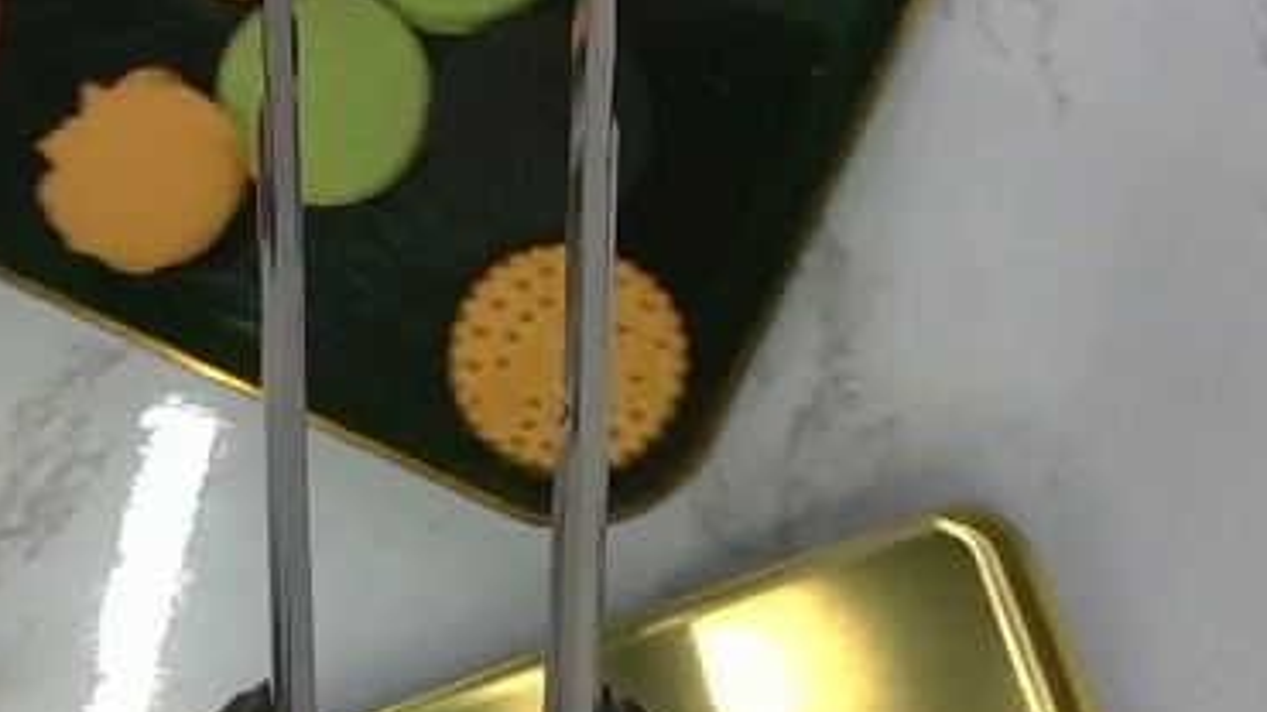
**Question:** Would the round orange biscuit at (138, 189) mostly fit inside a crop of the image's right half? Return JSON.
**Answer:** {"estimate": "no"}

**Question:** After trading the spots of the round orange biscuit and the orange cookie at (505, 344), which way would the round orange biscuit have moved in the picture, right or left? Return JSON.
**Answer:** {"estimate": "right"}

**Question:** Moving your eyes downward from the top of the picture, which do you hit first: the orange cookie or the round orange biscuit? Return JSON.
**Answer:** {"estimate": "the round orange biscuit"}

